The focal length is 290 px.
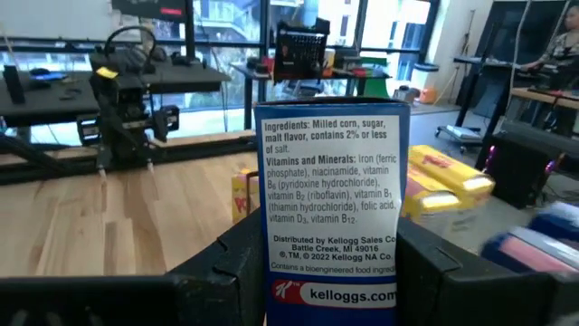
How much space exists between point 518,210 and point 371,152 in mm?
2891

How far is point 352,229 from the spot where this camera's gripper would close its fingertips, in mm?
30

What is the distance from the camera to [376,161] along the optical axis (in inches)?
3.10

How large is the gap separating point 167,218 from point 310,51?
7.485 ft

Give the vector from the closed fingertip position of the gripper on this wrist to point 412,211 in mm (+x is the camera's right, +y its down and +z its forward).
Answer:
(74, 16, 103)

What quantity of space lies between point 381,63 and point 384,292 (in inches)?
169.16

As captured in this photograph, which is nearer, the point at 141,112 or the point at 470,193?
the point at 470,193

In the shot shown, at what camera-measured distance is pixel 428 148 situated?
280mm

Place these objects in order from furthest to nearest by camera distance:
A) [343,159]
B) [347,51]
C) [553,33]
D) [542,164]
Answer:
[347,51] → [553,33] → [542,164] → [343,159]

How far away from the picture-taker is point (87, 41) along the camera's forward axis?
2.844 m

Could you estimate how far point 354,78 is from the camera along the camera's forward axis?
121.23 inches

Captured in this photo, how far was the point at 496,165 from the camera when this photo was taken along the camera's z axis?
2542 mm

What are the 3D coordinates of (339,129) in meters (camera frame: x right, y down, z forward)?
(0.012, -0.009, 0.079)

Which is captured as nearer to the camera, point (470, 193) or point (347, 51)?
point (470, 193)

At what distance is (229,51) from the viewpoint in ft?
12.298

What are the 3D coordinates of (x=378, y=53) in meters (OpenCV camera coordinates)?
(1.275, -1.676, 4.479)

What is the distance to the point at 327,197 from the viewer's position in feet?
0.262

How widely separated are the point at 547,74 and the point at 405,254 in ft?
10.895

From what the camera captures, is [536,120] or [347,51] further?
[347,51]

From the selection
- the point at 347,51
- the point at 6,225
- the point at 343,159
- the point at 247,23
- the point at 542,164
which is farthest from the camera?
the point at 247,23

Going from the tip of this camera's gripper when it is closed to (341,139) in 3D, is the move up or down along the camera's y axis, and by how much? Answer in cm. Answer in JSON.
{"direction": "up", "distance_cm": 2.5}

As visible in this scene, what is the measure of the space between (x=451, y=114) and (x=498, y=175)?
232.6 centimetres

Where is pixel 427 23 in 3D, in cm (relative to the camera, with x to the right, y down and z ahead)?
(203.8, -215.0, 449.3)

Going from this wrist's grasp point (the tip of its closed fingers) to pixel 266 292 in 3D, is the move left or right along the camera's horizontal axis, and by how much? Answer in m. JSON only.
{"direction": "left", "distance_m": 0.019}

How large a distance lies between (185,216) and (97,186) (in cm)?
24.5

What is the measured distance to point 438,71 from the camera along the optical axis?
453.8 cm

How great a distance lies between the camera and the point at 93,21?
280.9 cm
